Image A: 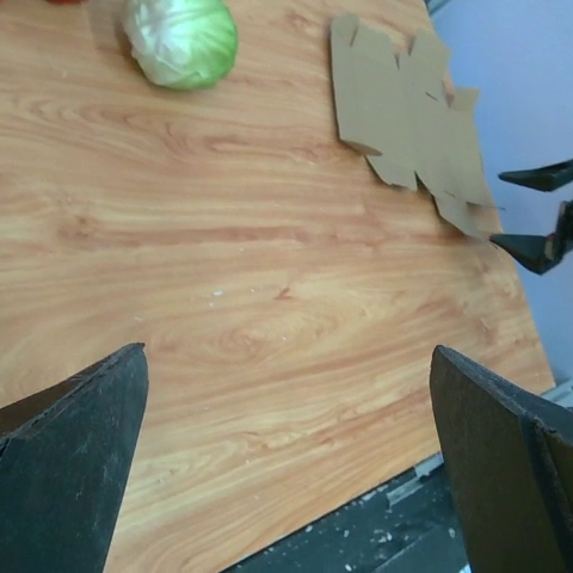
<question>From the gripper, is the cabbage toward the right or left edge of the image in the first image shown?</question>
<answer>Left.</answer>
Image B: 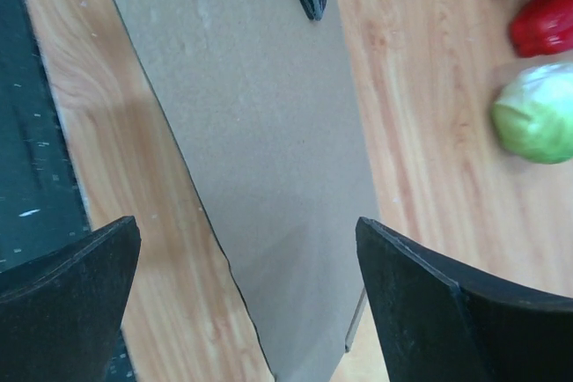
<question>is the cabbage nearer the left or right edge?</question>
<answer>Right.</answer>
